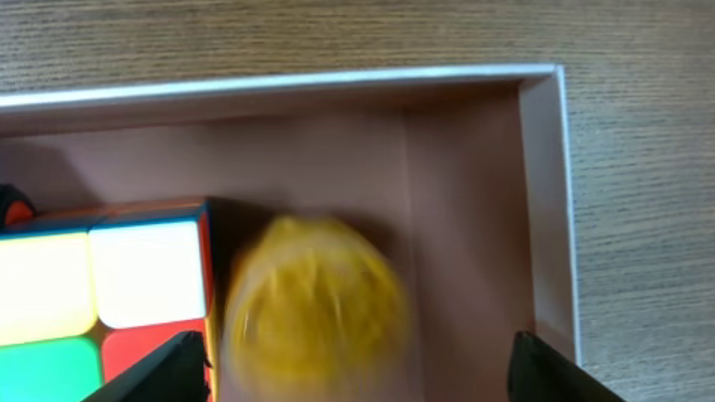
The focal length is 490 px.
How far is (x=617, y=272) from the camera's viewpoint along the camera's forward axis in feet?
0.683

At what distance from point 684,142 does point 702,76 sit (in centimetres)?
3.0

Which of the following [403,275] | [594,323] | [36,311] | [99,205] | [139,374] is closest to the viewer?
[139,374]

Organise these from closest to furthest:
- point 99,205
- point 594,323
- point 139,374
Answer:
point 139,374
point 99,205
point 594,323

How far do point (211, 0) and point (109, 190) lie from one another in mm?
72

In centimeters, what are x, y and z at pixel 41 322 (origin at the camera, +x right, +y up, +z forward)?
(-7.3, -2.8, 11.2)

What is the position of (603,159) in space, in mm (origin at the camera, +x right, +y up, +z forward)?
(103, 18, 201)

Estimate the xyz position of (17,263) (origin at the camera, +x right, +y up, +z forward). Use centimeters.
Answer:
(-7.6, -1.4, 10.9)

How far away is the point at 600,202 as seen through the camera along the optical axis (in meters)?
0.202

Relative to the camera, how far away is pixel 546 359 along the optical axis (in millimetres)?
80

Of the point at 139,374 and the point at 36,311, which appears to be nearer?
the point at 139,374

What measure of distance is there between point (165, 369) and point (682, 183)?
22.1cm

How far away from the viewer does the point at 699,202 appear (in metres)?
0.214

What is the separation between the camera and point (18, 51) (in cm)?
14.9

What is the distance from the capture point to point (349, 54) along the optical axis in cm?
17.3

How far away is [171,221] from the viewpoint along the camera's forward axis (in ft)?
0.383

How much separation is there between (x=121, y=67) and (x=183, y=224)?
72 millimetres

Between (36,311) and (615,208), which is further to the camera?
(615,208)

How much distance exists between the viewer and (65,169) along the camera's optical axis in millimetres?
155

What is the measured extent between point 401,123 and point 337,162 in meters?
0.028

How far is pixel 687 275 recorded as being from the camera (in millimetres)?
217
